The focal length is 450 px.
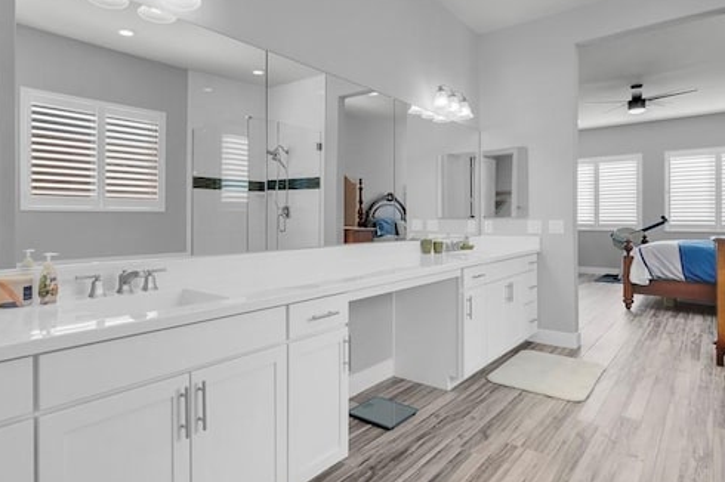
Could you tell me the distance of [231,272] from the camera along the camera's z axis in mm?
2018

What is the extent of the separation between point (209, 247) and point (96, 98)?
2.41ft

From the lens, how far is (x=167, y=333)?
126 centimetres

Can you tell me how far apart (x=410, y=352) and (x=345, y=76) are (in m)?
1.86

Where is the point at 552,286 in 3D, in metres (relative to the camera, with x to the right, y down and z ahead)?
(1.65, 0.39, 4.14)

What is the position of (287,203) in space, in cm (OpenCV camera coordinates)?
(-40, -20, 232)

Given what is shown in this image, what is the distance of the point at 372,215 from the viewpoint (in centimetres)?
301

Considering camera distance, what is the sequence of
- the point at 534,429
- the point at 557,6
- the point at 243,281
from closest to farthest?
the point at 243,281
the point at 534,429
the point at 557,6

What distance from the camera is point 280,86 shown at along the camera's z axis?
2.25 meters

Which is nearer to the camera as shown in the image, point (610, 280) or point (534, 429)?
point (534, 429)

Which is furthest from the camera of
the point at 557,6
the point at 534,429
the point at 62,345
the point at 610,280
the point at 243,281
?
the point at 610,280

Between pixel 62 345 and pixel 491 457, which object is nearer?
pixel 62 345

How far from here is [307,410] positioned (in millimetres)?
1745

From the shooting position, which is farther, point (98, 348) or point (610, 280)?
point (610, 280)

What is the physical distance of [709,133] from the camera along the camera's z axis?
7.98 metres

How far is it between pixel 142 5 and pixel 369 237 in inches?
72.2

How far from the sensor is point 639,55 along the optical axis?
5.10m

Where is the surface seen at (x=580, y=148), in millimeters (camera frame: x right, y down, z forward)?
(4159, -1799, 9005)

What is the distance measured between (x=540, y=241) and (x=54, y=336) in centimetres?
395

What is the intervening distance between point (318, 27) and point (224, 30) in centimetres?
69

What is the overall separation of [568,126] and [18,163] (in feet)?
13.2

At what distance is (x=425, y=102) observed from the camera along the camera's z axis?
11.7 ft

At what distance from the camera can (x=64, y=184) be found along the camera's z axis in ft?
4.91
